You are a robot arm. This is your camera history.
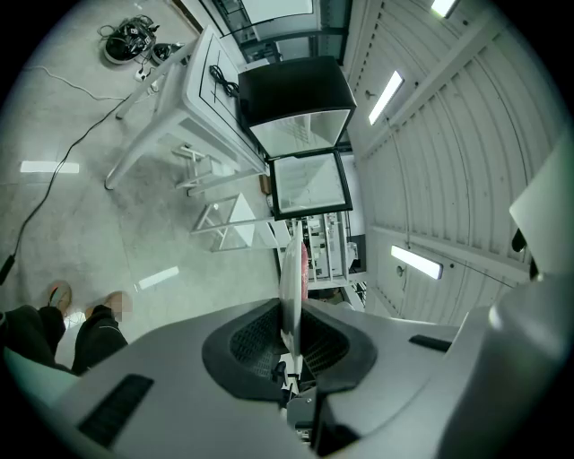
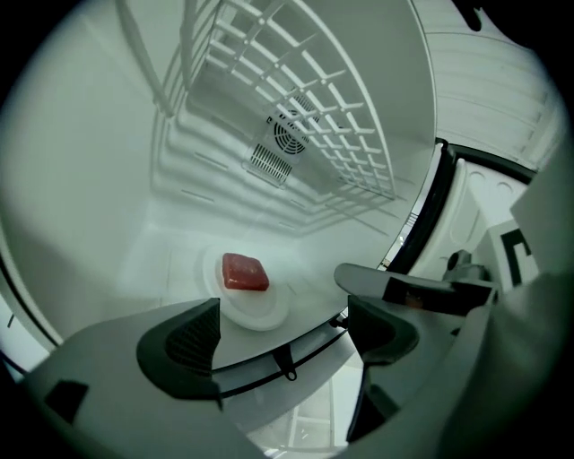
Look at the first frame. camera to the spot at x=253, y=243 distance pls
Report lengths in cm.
130

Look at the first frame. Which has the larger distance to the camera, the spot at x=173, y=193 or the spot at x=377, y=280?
spot at x=377, y=280

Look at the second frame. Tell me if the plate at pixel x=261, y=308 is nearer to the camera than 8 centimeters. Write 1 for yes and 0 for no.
0

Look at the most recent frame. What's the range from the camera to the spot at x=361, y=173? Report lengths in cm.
22

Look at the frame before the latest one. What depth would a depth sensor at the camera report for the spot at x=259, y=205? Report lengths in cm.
285

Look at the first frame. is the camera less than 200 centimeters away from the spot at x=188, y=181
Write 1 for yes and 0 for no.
1

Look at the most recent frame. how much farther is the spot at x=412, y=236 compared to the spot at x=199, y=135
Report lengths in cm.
5

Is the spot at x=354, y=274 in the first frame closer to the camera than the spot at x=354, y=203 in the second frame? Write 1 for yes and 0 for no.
0

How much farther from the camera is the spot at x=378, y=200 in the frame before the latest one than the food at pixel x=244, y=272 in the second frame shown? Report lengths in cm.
288

